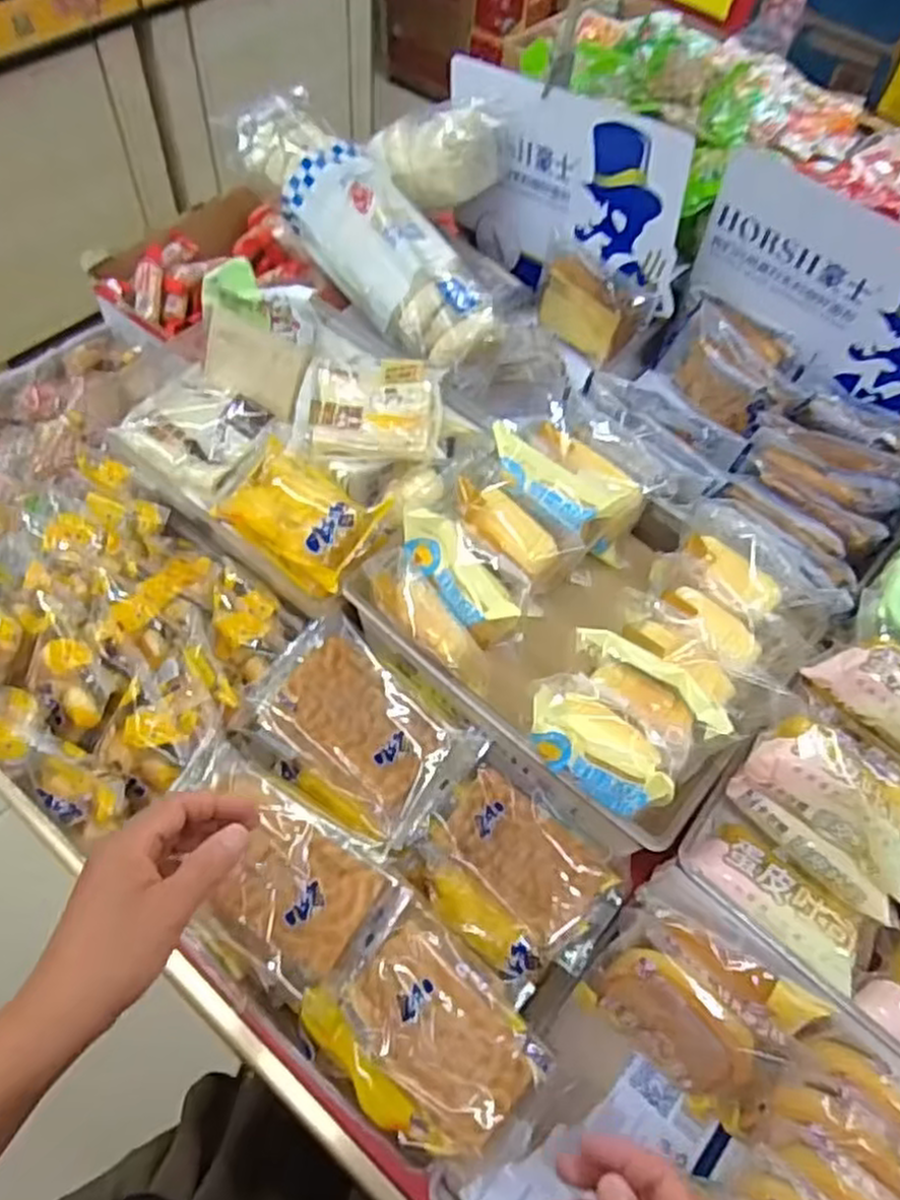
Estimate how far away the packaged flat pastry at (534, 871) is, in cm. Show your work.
Edges: (434, 820), (572, 938)
Actual span: about 13.7 cm
Span in pixels = sqrt((572 - 434)^2 + (938 - 820)^2) = 182 px
Focal length: about 770 px
Depth = focal length * actual span / span in pixels = 770 * 13.7 / 182 = 58.0 cm
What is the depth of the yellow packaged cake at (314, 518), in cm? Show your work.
Edges: (248, 468), (363, 556)
Actual span: about 11.9 cm
Span in pixels = sqrt((363 - 248)^2 + (556 - 468)^2) = 145 px
Depth = focal length * actual span / span in pixels = 770 * 11.9 / 145 = 63.2 cm
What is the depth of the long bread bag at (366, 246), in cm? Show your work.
Edges: (253, 107), (469, 352)
Actual span: about 32.1 cm
Span in pixels = sqrt((469 - 253)^2 + (352 - 107)^2) = 327 px
Depth = focal length * actual span / span in pixels = 770 * 32.1 / 327 = 75.6 cm
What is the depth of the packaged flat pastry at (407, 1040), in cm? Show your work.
Edges: (346, 963), (496, 1130)
Actual span: about 14.7 cm
Span in pixels = sqrt((496 - 346)^2 + (1130 - 963)^2) = 224 px
Depth = focal length * actual span / span in pixels = 770 * 14.7 / 224 = 50.5 cm
